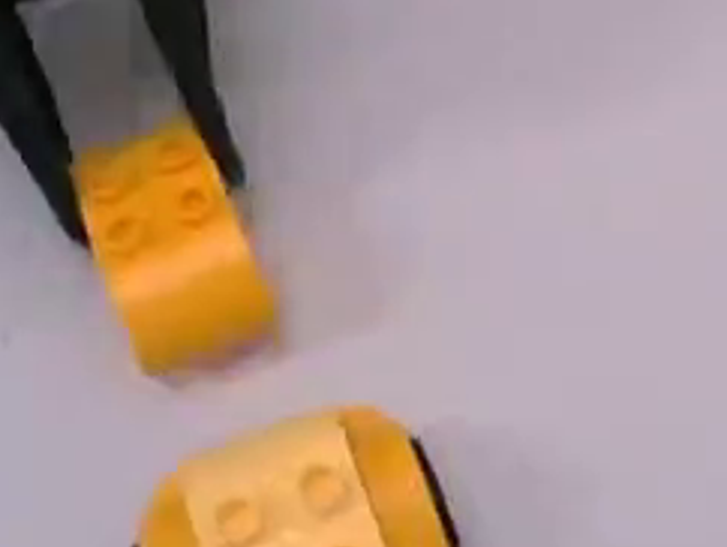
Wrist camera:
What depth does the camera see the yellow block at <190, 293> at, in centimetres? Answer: 26.2
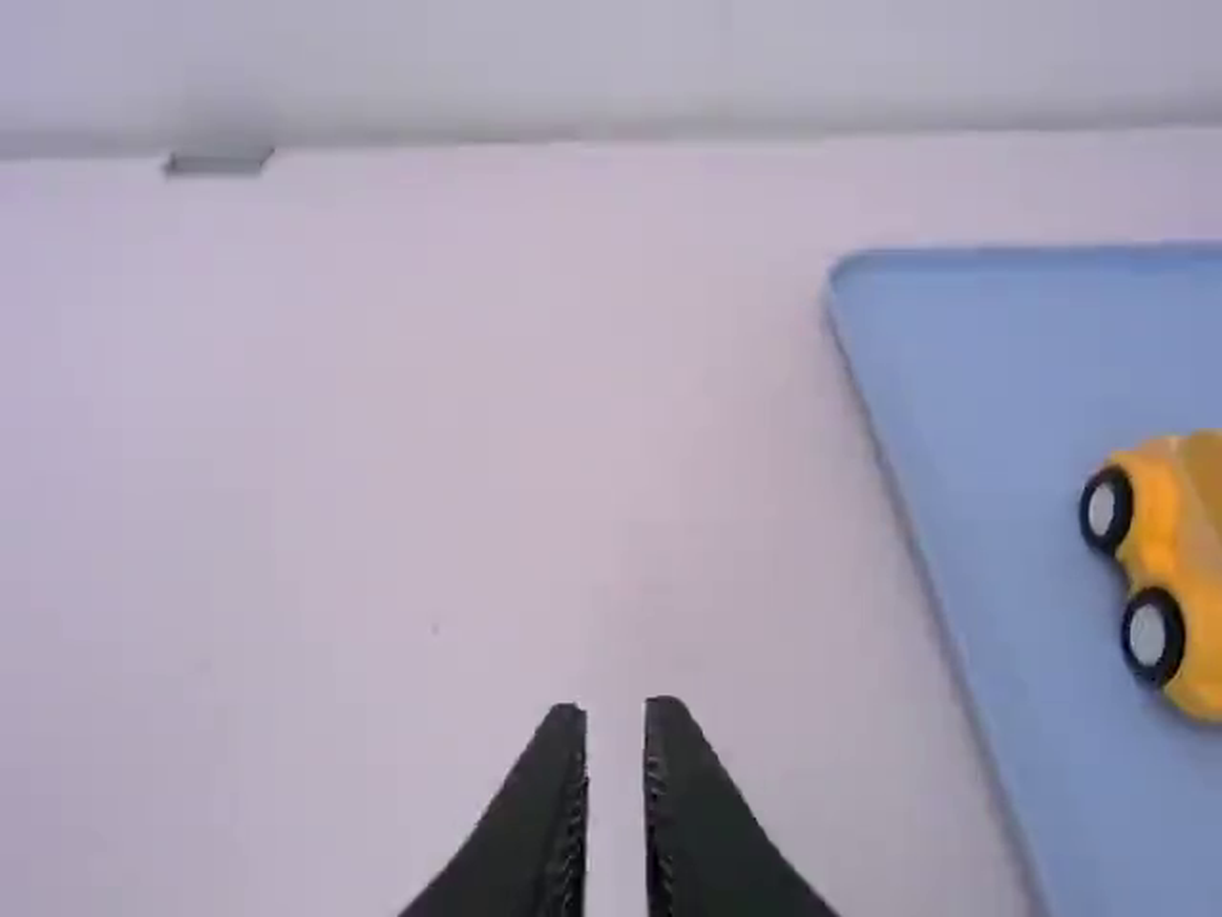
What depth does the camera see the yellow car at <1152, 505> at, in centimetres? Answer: 23.5
